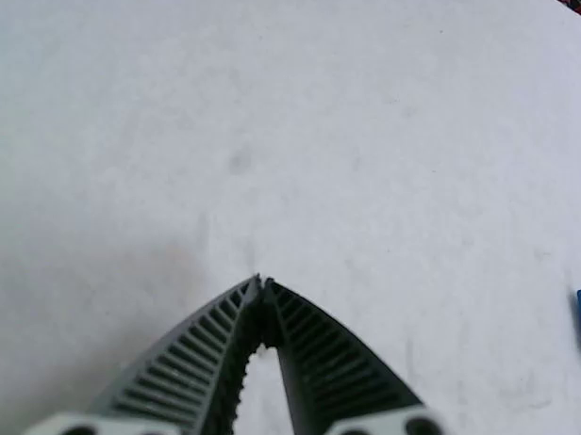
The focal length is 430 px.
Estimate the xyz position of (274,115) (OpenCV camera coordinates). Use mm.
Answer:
(-6, -38, 160)

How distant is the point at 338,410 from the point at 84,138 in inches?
4.31

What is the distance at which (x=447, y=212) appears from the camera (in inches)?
7.23

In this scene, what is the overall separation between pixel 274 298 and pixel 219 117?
71 mm

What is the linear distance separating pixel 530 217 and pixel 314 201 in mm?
111

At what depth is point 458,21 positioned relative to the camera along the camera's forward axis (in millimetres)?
214

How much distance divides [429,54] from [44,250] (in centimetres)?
17.8

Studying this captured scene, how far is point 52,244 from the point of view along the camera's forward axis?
0.126 m

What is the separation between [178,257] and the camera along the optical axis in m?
0.139

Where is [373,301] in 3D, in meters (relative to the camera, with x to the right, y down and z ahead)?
(0.031, 0.032, 0.162)

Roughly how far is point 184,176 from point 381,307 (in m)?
0.087

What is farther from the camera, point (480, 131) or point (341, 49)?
point (480, 131)

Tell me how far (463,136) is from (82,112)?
0.517ft

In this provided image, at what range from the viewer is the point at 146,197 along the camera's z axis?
0.451 ft

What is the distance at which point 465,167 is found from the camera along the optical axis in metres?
0.193

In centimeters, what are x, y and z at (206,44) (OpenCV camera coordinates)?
(-3.1, -6.3, 15.6)

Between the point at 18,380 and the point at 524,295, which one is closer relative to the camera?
the point at 18,380

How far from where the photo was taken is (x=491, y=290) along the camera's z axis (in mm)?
186

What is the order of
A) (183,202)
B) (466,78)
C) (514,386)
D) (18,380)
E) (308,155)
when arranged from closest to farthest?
(18,380)
(183,202)
(308,155)
(514,386)
(466,78)

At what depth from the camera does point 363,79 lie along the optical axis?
0.181 metres

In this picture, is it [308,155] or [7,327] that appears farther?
[308,155]

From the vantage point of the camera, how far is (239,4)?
16.5 centimetres

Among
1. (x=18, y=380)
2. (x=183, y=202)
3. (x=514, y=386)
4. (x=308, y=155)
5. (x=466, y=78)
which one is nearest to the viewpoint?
(x=18, y=380)
